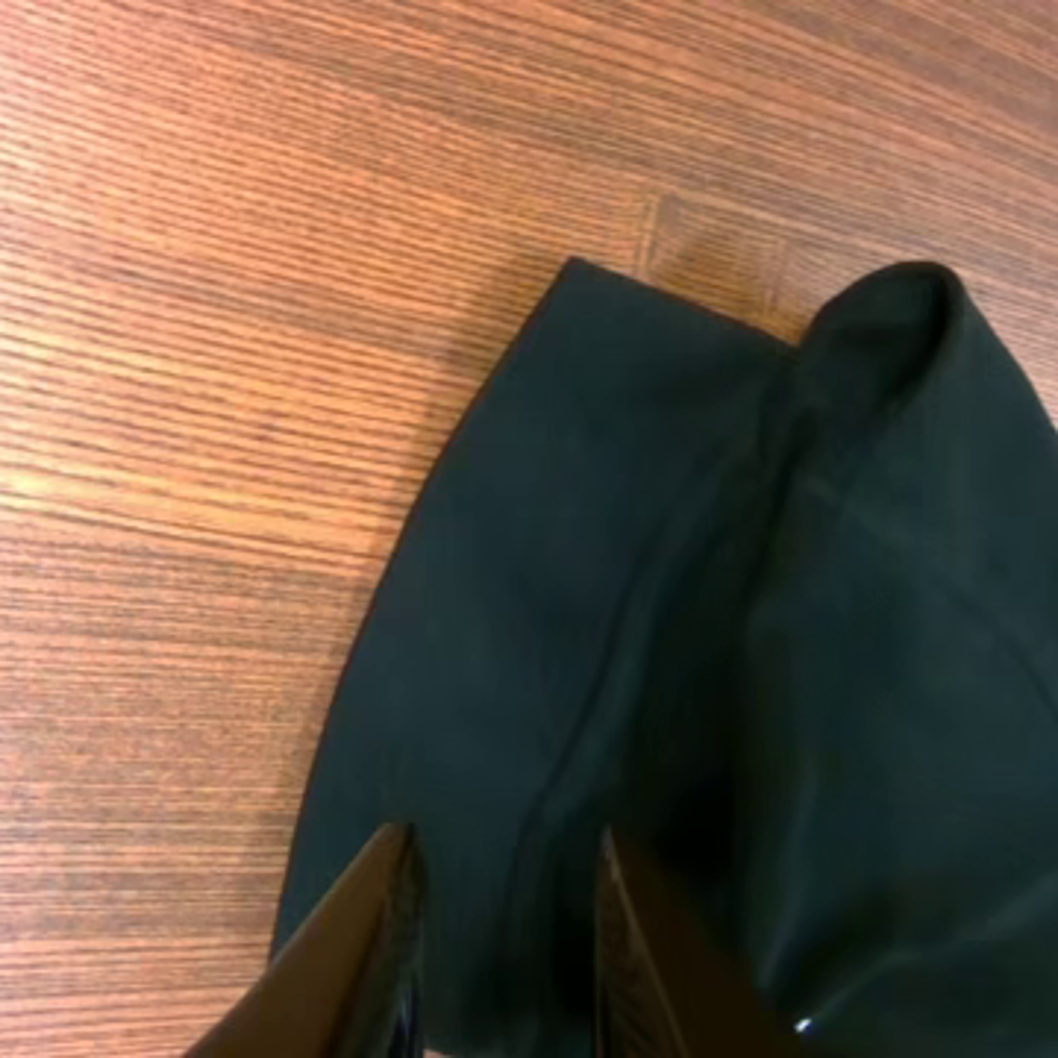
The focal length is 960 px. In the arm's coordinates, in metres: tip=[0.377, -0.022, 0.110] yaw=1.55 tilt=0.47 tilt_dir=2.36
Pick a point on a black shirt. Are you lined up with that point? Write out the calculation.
Black shirt: pixel (900, 648)
Where the gripper would land: (331, 620)
Error right in the image ≈ 0.150 m
Error up in the image ≈ -0.016 m
Image right, in the arm's axes = (cos(yaw), sin(yaw)) = (cos(1.55), sin(1.55)) = (0.021, 1.000)
Image up, in the arm's axes = (-sin(yaw), cos(yaw)) = (-1.000, 0.021)
Move = error right × image right + error up × image up = 0.150 × (0.021, 1.000) + (-0.016) × (-1.000, 0.021) = (0.019, 0.150) m
New position = tip + move = (0.377, -0.022) + (0.019, 0.150) = (0.396, 0.128) m
Length of the move = √(0.019² + 0.150²) = 0.151 m
Lined up (within 0.02 m)? 0.151 ≥ 0.02, so no
